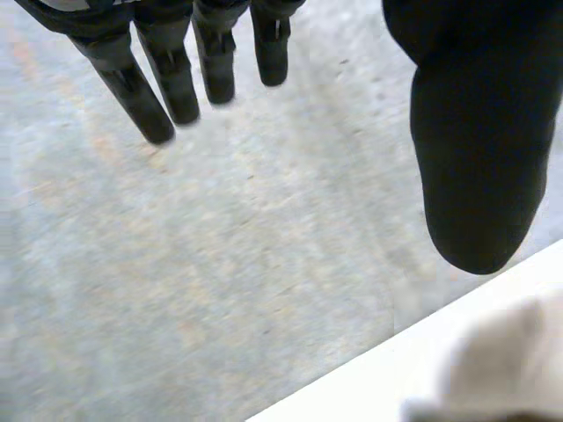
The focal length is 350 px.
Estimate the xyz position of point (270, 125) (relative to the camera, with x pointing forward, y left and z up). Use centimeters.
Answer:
(51.6, 1.8, 13.3)

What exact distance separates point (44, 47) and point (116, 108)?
123 mm

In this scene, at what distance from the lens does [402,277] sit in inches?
21.62

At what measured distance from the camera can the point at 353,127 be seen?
1.772ft

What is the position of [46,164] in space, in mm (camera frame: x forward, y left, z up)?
(462, 319, 66)

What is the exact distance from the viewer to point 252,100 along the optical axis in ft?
1.682

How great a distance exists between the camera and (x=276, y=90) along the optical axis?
1.703 feet

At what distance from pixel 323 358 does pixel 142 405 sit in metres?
0.263

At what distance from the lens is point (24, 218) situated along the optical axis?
0.455m

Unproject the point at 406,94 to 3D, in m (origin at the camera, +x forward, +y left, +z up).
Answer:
(0.559, -0.202, 0.194)

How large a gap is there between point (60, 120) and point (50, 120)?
1.2 cm

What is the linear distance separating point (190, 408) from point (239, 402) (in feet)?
0.227

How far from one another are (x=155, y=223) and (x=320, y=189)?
0.807ft

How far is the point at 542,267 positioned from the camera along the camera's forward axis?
1.782 feet

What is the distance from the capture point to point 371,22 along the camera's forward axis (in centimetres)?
55.0

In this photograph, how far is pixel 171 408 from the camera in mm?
479

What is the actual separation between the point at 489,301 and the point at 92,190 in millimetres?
604

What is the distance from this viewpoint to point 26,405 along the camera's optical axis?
447 mm
